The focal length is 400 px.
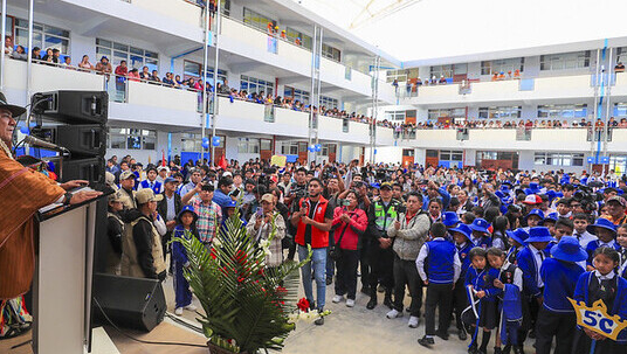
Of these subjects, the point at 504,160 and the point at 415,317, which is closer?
the point at 415,317

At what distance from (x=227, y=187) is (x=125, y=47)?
10082 mm

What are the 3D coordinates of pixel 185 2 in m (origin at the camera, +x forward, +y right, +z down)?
(13.74, -4.55, -6.14)

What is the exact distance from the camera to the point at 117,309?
3708mm

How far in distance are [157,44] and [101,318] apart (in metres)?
13.4

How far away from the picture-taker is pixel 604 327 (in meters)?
4.11

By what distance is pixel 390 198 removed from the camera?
271 inches

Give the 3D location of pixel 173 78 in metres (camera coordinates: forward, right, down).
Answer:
(14.30, -5.19, -3.63)

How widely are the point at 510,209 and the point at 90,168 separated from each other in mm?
7319

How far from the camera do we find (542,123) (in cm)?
2770

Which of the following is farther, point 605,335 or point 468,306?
point 468,306

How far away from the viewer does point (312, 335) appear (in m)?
5.27

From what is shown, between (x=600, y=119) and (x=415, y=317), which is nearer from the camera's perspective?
(x=415, y=317)

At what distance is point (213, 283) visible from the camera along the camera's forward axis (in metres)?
3.24

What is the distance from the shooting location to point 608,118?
86.3 ft

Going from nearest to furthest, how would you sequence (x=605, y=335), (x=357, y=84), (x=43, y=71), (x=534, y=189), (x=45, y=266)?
(x=45, y=266), (x=605, y=335), (x=43, y=71), (x=534, y=189), (x=357, y=84)

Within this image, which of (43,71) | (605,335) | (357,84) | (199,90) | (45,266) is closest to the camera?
(45,266)

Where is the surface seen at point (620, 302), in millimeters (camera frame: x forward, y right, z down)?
(4186, 2992, 1235)

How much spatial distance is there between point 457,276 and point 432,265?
37 cm

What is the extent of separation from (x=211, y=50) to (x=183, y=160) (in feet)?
15.2

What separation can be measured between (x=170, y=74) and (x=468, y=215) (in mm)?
11481

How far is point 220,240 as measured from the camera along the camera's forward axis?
3.46m

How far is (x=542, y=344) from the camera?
4.68 m
